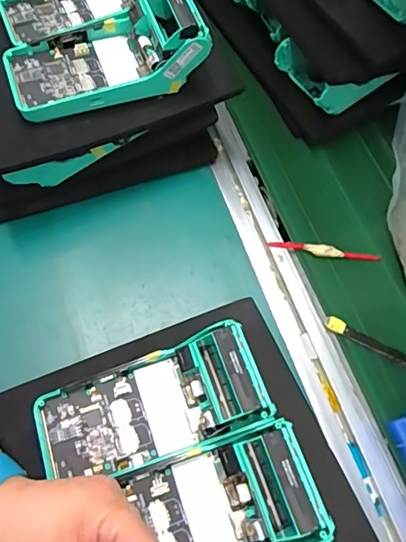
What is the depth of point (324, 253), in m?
0.452
